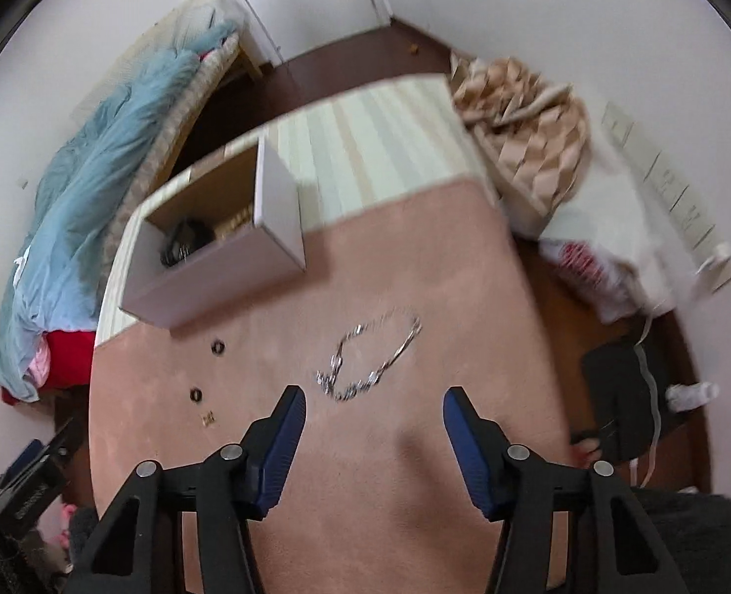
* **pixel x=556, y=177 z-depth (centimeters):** 48.3
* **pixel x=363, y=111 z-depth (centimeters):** 33.1
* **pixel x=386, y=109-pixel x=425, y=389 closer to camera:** pixel x=425, y=389
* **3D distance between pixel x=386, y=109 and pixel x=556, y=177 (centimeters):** 38.5
